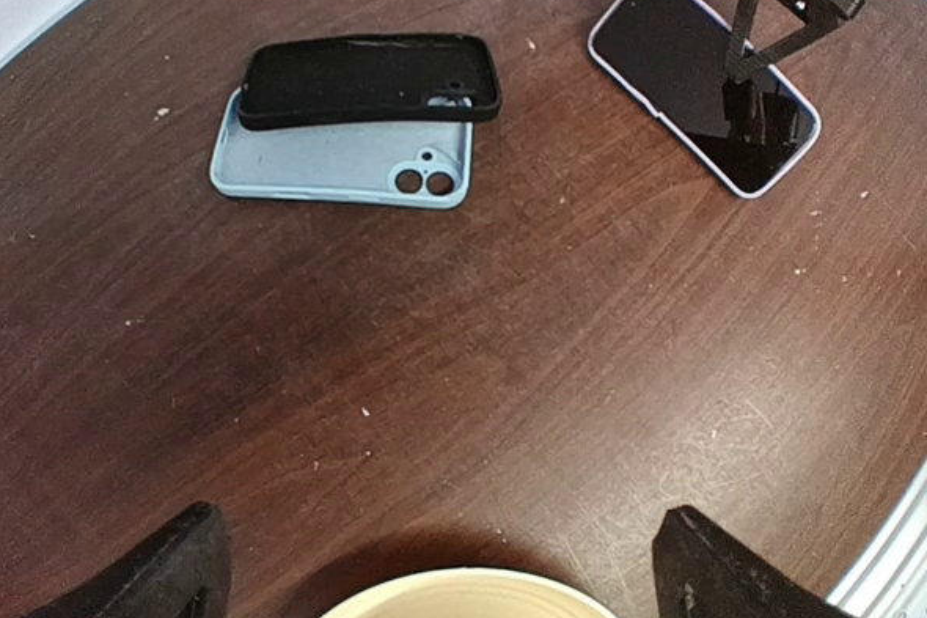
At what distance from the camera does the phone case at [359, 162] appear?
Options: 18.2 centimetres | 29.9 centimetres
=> 29.9 centimetres
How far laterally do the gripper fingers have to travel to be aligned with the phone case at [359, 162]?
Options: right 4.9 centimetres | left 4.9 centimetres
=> left 4.9 centimetres
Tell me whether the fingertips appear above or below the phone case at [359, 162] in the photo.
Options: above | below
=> below
